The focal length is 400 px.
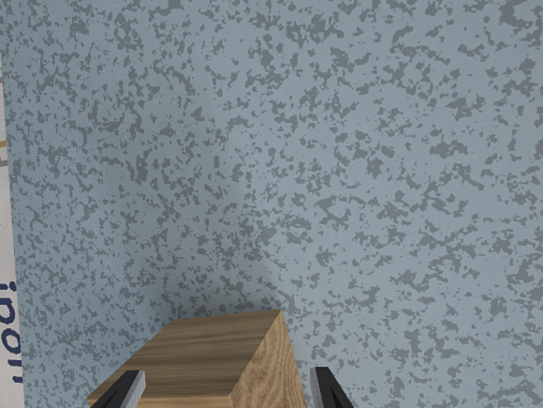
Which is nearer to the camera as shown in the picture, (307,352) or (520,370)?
(520,370)

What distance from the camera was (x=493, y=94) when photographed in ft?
0.396

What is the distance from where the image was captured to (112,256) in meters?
0.178

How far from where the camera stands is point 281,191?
14.8 cm

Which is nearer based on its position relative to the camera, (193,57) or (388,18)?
(388,18)

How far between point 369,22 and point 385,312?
99 millimetres

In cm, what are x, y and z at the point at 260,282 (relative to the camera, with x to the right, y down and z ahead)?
(-0.4, 3.1, 15.8)

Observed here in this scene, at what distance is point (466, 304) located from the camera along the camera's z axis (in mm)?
136

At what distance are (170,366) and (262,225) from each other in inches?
2.29

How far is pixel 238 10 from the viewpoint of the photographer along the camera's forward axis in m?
0.138

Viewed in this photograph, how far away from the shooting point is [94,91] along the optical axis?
16.3 cm

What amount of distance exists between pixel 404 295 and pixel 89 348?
151 mm

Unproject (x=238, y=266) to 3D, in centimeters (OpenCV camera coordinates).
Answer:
(-1.3, 2.5, 16.0)

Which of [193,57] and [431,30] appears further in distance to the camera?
[193,57]

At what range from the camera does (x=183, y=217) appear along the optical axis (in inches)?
6.40

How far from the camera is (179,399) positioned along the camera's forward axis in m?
0.115

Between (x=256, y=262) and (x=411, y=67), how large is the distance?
0.088 meters

